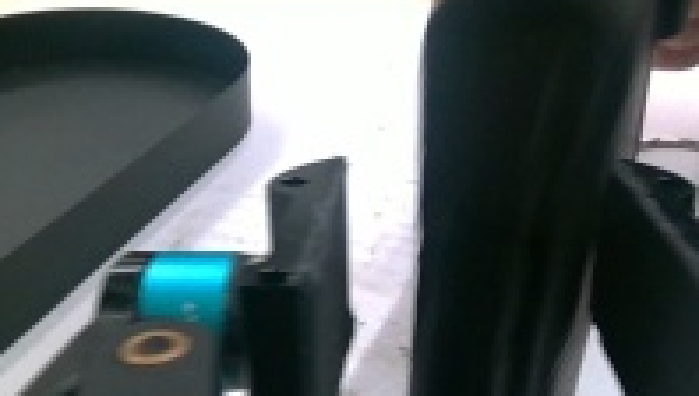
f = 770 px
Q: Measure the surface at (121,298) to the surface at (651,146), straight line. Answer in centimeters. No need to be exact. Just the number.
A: 34
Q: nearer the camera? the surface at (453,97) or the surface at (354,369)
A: surface at (453,97)
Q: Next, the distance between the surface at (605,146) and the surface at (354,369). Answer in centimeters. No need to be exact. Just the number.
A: 17
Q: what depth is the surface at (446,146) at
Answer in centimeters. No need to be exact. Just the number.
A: 8
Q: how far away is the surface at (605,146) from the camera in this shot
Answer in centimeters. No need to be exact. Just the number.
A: 8
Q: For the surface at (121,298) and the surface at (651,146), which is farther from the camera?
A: surface at (651,146)
